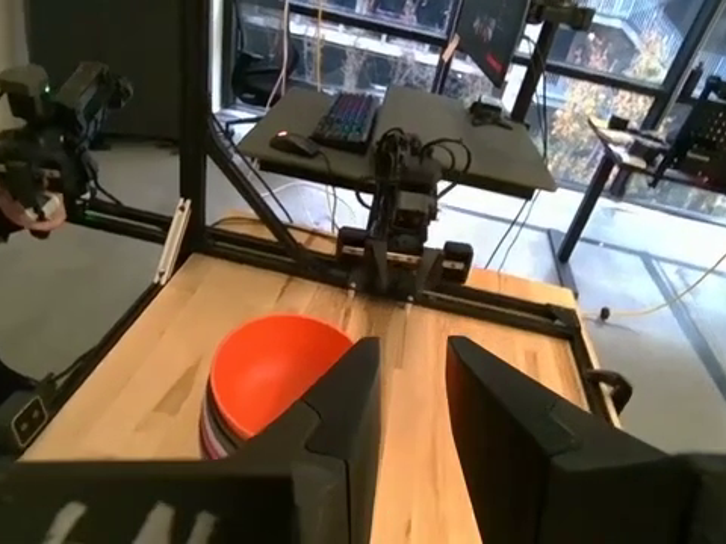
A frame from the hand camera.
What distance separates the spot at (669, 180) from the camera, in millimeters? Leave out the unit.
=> 2200
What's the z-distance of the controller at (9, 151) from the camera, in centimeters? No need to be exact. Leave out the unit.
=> 73
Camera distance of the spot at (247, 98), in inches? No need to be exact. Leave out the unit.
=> 135
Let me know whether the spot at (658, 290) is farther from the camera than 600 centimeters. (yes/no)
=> No
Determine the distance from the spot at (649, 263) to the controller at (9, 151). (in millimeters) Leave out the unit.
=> 3415
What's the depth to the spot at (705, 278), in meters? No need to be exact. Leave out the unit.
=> 3.13
